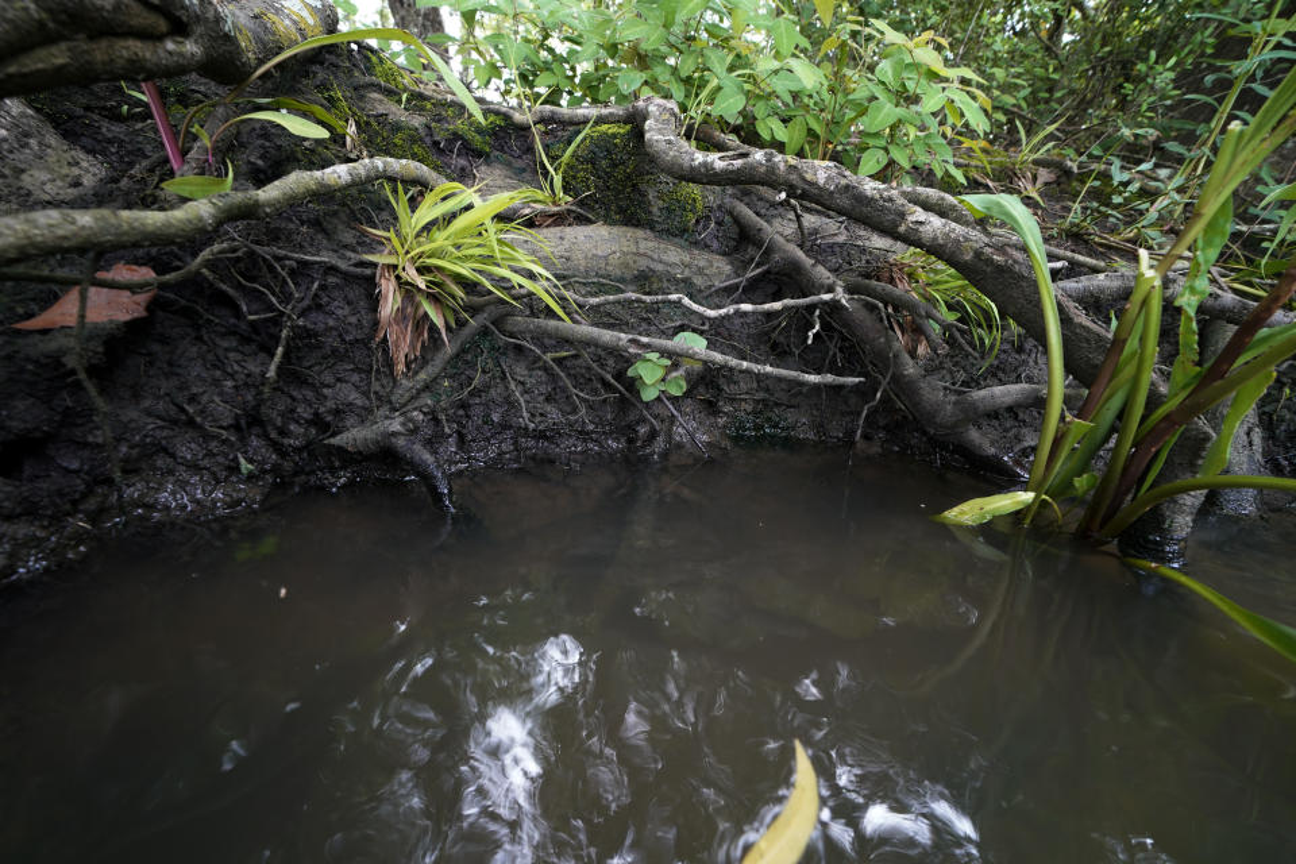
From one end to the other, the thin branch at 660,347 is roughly 56.7 cm.
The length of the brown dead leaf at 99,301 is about 18.1 cm.
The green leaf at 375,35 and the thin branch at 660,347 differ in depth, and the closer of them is the green leaf.
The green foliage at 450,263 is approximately 21.8 cm in width.
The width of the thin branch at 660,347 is 2.1 cm.
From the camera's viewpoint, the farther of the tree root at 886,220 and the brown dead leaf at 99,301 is the tree root.
